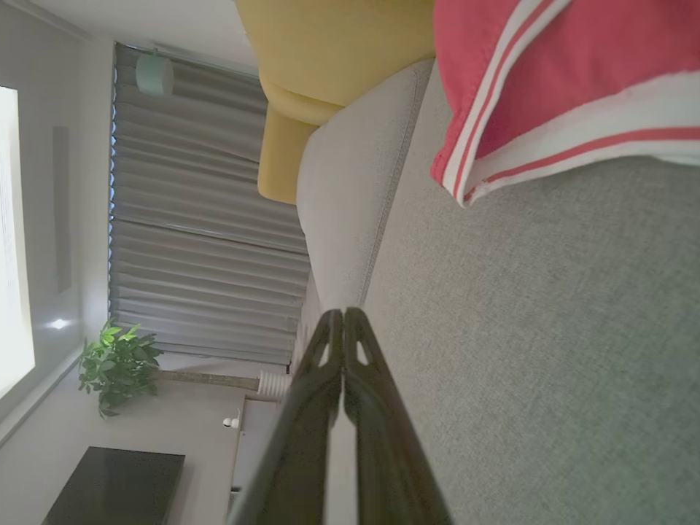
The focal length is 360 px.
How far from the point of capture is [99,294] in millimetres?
3563

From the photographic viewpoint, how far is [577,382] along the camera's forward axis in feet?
0.458

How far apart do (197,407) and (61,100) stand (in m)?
2.822

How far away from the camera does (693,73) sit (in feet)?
0.324

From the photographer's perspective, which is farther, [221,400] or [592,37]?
[221,400]

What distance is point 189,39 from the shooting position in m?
2.365

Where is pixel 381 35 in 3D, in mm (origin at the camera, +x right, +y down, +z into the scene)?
(49, -351, 584)

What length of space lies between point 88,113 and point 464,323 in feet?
12.949

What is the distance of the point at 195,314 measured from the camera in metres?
3.809

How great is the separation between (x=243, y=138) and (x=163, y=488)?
115.74 inches

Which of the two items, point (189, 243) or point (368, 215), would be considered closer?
point (368, 215)

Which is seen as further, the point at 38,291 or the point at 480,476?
the point at 38,291

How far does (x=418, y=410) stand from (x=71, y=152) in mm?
3941

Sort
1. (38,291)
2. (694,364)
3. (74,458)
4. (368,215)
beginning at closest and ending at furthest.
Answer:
(694,364) < (368,215) < (74,458) < (38,291)

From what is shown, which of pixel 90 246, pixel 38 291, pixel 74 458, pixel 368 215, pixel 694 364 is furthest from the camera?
pixel 90 246

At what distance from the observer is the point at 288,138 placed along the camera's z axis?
2.641 m

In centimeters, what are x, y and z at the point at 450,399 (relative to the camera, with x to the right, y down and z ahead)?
(6.0, 8.2, 21.0)

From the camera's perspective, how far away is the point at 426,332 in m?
0.253

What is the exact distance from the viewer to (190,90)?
10.594 feet

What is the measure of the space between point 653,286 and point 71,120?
400.2cm

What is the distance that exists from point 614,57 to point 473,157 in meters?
0.061

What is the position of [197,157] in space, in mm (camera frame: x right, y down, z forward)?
(-1418, -972, 3393)

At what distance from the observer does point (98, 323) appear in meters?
3.641
